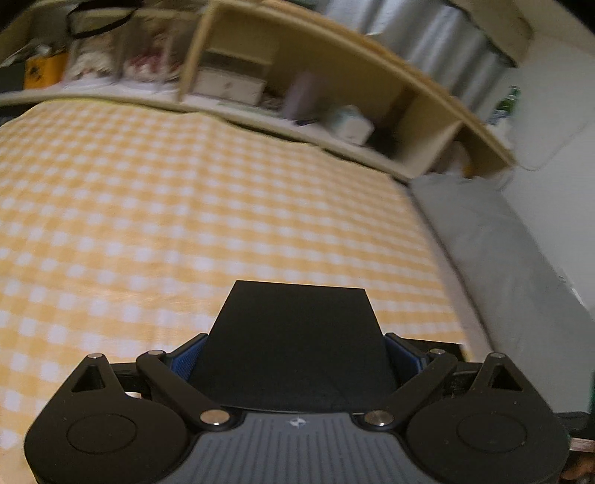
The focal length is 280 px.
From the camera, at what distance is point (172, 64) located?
47.5cm

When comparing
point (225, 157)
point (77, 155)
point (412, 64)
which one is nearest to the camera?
point (77, 155)

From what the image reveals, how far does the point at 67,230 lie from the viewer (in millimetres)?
255

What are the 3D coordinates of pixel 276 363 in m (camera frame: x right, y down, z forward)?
(-0.009, 0.038, 0.111)

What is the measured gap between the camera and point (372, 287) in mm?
426

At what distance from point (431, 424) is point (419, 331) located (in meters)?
0.40

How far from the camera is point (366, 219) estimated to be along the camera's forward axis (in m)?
0.54

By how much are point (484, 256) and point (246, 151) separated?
0.57 m

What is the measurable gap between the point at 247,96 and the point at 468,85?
92.5cm

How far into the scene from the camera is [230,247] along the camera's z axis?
362mm

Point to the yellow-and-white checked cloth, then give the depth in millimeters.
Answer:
[167,208], 349 millimeters

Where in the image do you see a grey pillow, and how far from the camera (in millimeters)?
(494,241), 550 millimeters

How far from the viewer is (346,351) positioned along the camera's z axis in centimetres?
12.0

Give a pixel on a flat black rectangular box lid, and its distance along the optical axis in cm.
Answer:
(296, 342), 12.4 cm

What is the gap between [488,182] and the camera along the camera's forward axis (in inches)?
28.71

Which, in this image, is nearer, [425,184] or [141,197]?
[141,197]

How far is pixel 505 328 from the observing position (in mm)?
454

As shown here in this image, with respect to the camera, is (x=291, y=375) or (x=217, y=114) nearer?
(x=291, y=375)

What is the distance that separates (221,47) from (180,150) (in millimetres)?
327

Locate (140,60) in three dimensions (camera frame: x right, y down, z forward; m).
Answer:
(-0.383, -0.513, 0.443)
